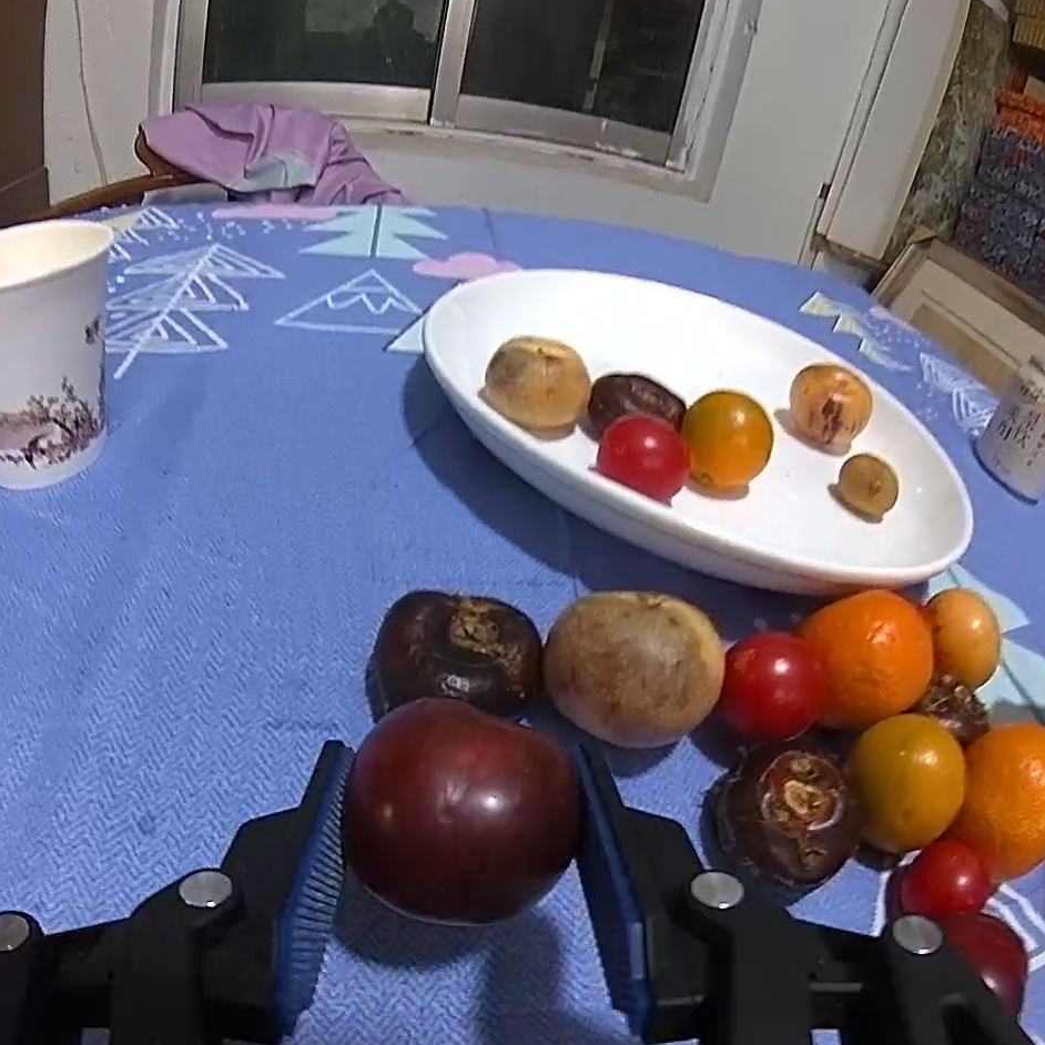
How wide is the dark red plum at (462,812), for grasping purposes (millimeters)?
Approximately 38 millimeters

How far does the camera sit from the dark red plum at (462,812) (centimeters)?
Approximately 9.6 centimeters

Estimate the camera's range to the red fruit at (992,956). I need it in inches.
Approximately 3.9 inches

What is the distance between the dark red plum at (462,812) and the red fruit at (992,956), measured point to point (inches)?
Approximately 5.0 inches

